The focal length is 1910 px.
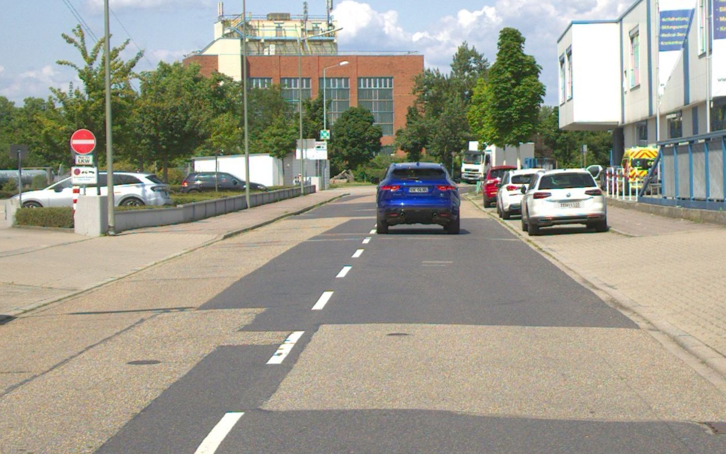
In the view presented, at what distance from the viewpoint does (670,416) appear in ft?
41.6

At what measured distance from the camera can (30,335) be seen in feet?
66.3

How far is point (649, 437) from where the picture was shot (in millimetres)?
11707

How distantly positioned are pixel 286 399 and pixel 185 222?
3972 cm

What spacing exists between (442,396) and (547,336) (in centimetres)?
490

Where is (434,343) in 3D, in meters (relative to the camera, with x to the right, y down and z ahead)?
(0.66, 1.06, 17.44)

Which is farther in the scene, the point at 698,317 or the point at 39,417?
the point at 698,317

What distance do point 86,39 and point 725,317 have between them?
35604mm

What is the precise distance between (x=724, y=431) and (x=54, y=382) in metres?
5.60

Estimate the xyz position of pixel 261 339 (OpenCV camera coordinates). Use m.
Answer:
(-0.97, 1.07, 18.32)

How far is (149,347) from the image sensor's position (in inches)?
704

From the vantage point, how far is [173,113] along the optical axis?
64484 millimetres

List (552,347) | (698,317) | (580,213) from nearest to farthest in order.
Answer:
(552,347)
(698,317)
(580,213)

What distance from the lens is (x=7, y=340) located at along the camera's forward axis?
65.8 ft

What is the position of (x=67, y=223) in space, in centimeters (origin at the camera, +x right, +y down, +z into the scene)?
(-763, -10, 4960)

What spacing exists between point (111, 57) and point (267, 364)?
38.5 metres

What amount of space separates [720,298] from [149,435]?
40.0 ft

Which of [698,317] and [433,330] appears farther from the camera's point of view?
[698,317]

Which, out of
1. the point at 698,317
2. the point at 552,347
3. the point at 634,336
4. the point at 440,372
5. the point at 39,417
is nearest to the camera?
the point at 39,417

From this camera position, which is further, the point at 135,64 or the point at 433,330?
the point at 135,64

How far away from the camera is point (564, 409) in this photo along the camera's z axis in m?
12.9

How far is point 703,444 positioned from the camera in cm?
1152

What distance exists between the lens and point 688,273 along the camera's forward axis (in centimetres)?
2691
